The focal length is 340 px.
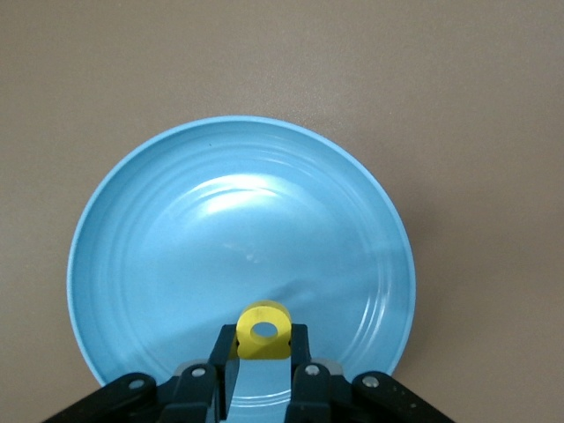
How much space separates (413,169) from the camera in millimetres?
208

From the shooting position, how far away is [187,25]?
20.1 cm

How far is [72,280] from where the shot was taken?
188 millimetres

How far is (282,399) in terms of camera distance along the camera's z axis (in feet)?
0.696

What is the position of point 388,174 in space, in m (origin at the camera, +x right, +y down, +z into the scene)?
(0.063, -0.025, 0.209)

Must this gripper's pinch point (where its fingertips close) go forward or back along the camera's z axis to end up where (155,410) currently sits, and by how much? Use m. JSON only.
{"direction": "back", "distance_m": 0.059}

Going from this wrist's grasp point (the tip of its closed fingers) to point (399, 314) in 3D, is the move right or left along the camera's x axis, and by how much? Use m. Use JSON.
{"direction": "right", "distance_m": 0.077}

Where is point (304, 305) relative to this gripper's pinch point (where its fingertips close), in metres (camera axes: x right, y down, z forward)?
(0.022, -0.007, 0.046)

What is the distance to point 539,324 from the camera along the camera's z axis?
21.6cm

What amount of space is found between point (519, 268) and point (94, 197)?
257 mm

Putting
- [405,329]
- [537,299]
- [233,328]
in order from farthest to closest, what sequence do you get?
[537,299], [405,329], [233,328]

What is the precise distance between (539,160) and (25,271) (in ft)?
1.079

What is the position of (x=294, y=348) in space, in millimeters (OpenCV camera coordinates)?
(4, 53, 136)

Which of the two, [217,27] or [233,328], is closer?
[233,328]

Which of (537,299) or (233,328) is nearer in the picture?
(233,328)

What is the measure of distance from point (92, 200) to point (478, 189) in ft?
0.742

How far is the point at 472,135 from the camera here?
8.11 inches

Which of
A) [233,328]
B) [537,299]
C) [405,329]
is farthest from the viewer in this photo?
[537,299]

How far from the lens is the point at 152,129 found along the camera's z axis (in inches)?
8.15

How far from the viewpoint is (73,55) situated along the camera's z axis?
0.203 metres

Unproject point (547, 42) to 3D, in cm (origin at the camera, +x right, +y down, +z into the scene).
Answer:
(15.5, -10.2, 20.0)

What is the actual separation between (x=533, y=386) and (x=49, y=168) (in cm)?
33.8

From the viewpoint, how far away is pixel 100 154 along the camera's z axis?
0.685 ft

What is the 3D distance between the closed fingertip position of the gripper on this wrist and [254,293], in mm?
49

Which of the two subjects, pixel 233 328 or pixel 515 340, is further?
pixel 515 340

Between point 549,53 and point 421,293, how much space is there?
16.2cm

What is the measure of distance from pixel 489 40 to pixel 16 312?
339mm
